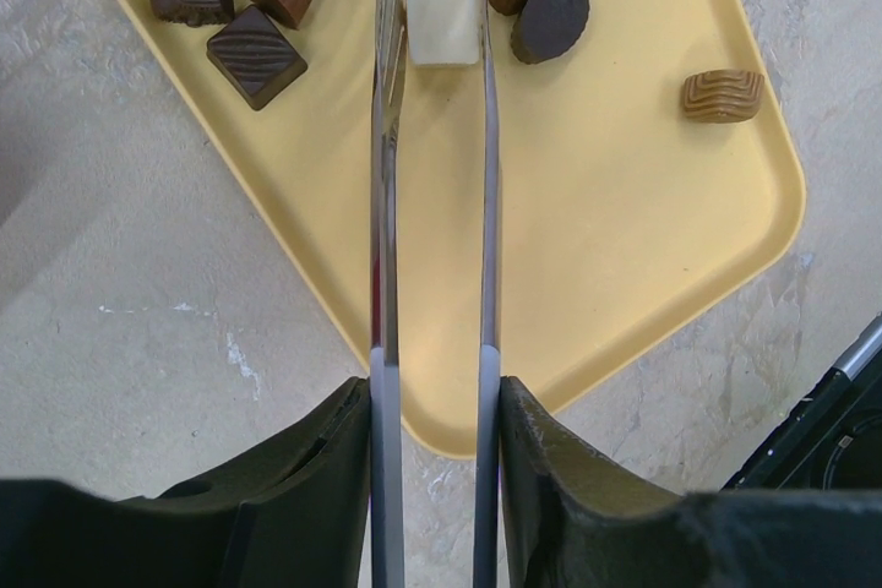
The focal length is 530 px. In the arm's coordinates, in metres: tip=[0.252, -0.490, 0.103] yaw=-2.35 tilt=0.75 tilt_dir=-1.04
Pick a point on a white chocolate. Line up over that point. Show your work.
White chocolate: pixel (441, 30)
Going straight down, the gripper lands at: (400, 336)
Offset right in the picture: about 0.004 m
Offset up in the picture: about 0.101 m
Picture right, in the arm's axes = (cos(yaw), sin(yaw)) = (cos(-2.35), sin(-2.35)) = (-0.703, -0.711)
Picture up, in the arm's axes = (-sin(yaw), cos(yaw)) = (0.711, -0.703)
Move = offset right * picture right + offset up * picture up = 0.004 * (-0.703, -0.711) + 0.101 * (0.711, -0.703) = (0.069, -0.074) m
New position = tip + move = (0.252, -0.490) + (0.069, -0.074) = (0.321, -0.564) m
Distance to move = sqrt(0.069^2 + (-0.074)^2) = 0.101 m
Lined up already (within 0.02 m)? 0.101 >= 0.02, so no
